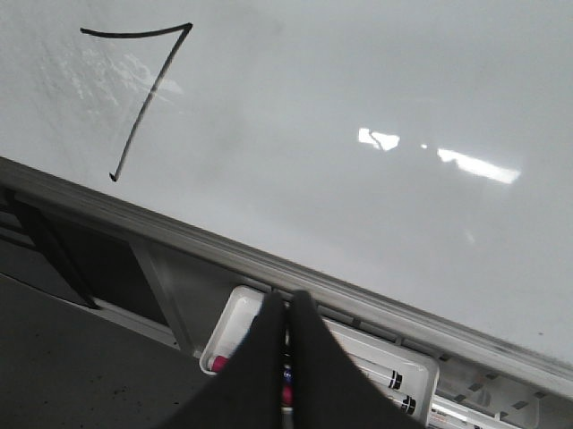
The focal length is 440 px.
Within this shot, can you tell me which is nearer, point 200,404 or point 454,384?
point 200,404

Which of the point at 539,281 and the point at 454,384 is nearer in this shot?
the point at 539,281

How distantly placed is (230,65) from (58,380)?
103.3 centimetres

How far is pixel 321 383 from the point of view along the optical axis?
0.073 meters

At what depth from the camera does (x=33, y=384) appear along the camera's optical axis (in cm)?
101.5

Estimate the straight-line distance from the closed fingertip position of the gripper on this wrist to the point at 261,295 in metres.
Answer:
0.301

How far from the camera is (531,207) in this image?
0.777ft

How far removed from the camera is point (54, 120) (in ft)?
1.000

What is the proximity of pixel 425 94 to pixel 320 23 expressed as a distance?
7.0 centimetres

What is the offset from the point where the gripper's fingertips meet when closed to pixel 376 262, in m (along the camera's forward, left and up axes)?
(0.148, -0.052, -0.003)

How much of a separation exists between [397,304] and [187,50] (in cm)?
20.1

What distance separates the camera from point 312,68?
0.824ft

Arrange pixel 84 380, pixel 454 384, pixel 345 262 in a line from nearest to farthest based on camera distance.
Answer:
pixel 345 262, pixel 454 384, pixel 84 380

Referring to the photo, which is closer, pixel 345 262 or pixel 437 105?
pixel 437 105

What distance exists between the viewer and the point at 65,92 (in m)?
0.298

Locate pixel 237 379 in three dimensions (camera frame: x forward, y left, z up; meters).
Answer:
(0.074, 0.009, -0.029)

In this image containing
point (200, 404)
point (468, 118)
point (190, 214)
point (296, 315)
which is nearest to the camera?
point (200, 404)

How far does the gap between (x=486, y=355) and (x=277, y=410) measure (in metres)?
0.229

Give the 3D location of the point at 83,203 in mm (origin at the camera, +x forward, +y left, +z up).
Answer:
(308, 144, 1)

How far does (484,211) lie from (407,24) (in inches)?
4.30

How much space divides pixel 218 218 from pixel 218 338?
0.532 ft

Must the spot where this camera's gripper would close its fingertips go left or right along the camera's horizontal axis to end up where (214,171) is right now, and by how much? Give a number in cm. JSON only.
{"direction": "left", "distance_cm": 4.9}

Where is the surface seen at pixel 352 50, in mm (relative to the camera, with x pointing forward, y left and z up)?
(243, -34, 86)

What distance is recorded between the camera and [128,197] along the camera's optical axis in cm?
30.2

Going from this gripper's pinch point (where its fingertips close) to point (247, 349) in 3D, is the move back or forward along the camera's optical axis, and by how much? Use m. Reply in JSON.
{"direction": "back", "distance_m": 0.033}

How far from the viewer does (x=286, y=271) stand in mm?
279

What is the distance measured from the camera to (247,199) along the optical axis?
0.279 m
